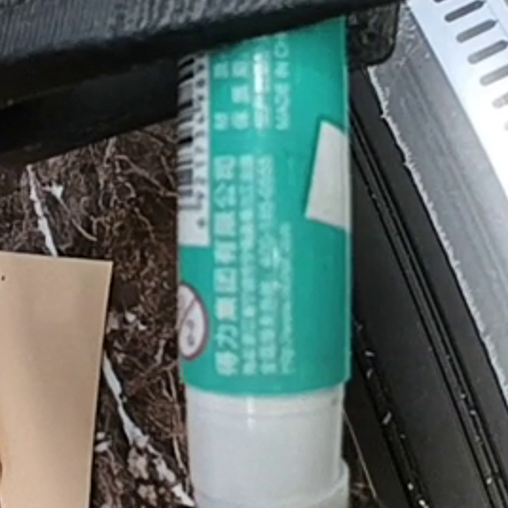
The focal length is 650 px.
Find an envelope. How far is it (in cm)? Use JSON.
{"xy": [23, 313], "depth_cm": 30.3}
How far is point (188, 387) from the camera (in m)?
0.081
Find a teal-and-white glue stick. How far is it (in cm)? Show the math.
Pixel: (264, 152)
Endpoints: (179, 326), (349, 326)
Size in the image = 349 - 179 = 170 px
Physical size ≈ 2.1 cm
Depth = focal length × physical size / size in the image = 650 × 2.1 / 170 = 8.0 cm
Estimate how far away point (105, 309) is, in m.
0.288
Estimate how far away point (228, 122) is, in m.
0.077
